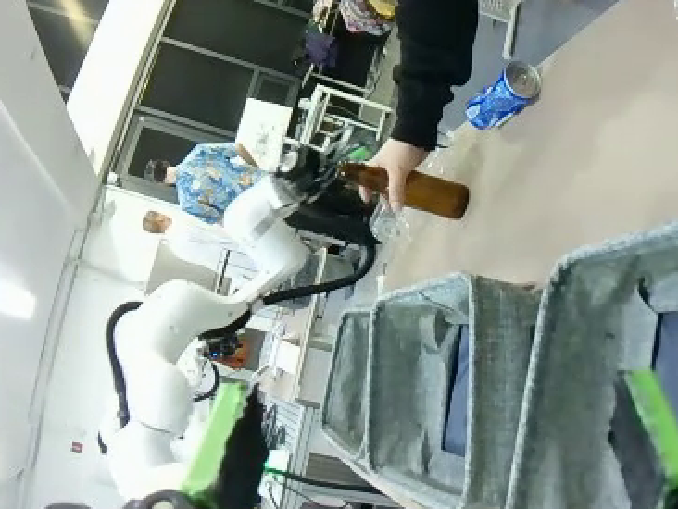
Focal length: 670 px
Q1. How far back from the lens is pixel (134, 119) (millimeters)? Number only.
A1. 6367

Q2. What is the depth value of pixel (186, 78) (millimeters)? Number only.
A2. 6509

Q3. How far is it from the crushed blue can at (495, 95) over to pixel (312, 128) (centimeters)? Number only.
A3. 489.8

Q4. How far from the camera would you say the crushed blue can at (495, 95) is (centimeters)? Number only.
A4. 80.6

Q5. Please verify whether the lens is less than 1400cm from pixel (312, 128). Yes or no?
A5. Yes.

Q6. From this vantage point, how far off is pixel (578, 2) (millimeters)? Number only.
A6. 2587

